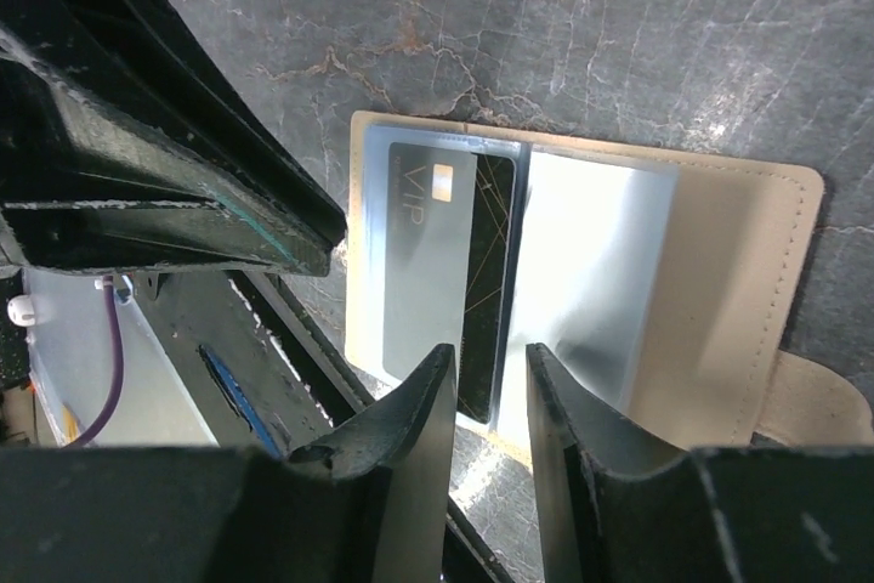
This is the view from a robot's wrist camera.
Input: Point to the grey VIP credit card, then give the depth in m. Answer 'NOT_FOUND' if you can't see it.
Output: (426, 269), 0.180 meters
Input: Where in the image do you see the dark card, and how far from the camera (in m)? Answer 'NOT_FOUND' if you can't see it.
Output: (487, 292), 0.165 meters
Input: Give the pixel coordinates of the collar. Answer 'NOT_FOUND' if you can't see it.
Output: NOT_FOUND
